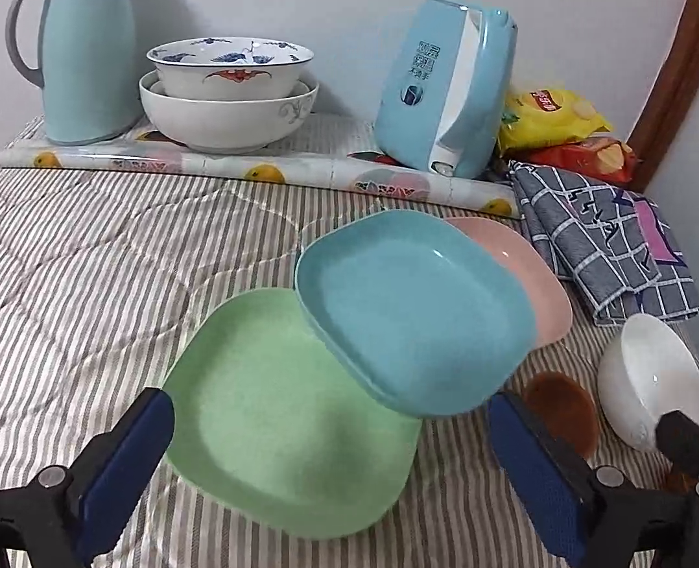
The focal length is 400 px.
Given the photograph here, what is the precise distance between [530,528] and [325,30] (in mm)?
561

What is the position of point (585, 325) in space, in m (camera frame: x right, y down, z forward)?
(0.234, 0.041, 0.344)

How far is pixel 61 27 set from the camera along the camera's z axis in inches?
10.44

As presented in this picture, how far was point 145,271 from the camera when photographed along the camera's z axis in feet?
0.921

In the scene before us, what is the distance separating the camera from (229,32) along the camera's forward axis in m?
0.423

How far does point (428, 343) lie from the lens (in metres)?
0.248

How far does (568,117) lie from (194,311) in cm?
50.3

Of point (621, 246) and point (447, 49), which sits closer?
point (447, 49)

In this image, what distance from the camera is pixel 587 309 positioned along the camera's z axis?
1.184 feet

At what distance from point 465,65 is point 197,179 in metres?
0.286

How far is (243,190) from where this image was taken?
0.365 m

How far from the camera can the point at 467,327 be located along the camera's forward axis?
0.843 ft

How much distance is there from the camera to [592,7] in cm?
40.5

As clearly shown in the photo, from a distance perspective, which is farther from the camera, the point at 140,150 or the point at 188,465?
the point at 140,150

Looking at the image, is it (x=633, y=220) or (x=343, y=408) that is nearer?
(x=343, y=408)

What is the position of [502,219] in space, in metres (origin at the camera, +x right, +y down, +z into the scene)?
(0.176, -0.073, 0.429)

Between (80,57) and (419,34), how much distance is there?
36.7 cm
